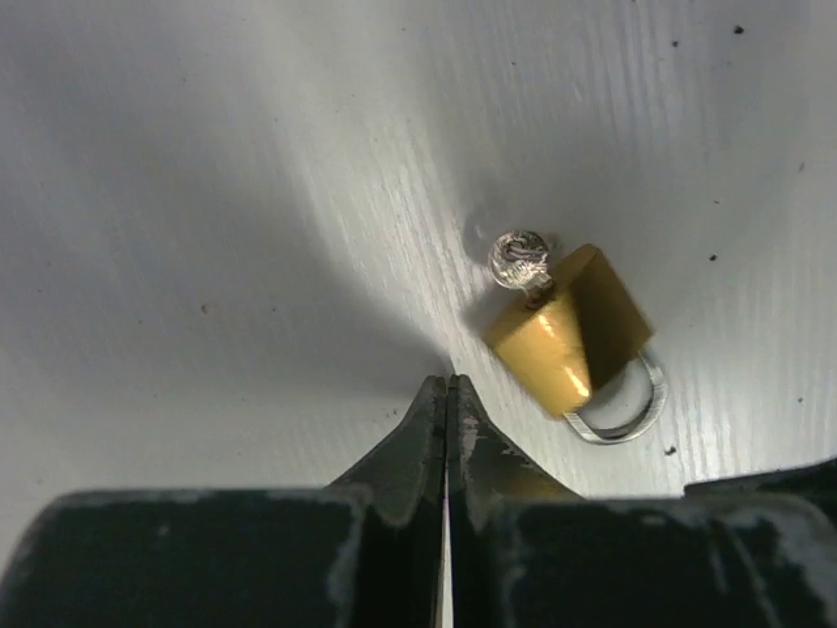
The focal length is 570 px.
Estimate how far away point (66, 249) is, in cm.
11.8
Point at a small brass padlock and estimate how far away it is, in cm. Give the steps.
Location: (566, 336)
Endpoints: (518, 379), (625, 289)
Apparent size = sqrt((625 - 518)^2 + (379 - 289)^2) = 140 px
Physical size: about 3.6 cm
Depth = focal length * physical size / apparent size = 570 * 3.6 / 140 = 14.7 cm
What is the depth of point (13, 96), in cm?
10.7
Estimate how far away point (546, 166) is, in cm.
14.0
